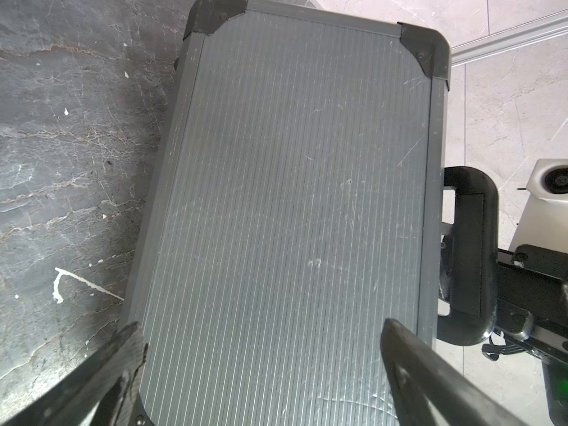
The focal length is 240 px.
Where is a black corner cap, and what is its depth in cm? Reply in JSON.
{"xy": [425, 42], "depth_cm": 18.7}
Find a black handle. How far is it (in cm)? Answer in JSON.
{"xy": [468, 254], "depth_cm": 17.8}
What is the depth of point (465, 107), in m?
0.613
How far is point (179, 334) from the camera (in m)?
0.161
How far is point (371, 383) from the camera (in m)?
0.161
